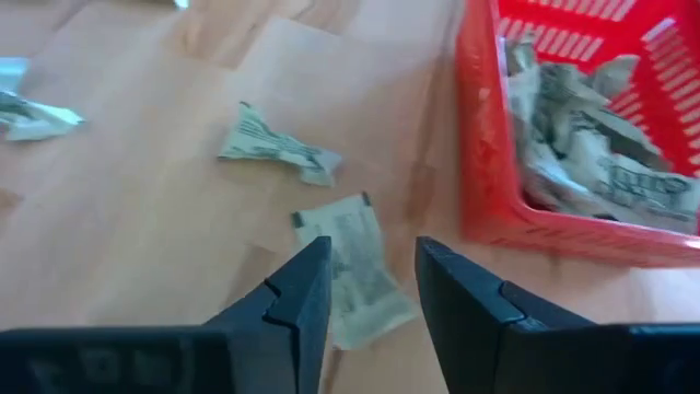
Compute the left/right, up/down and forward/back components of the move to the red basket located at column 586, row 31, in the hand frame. Right 12.4 centimeters, up 7.2 centimeters, forward 12.3 centimeters
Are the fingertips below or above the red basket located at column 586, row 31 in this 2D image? Below
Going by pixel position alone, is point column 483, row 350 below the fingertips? Yes
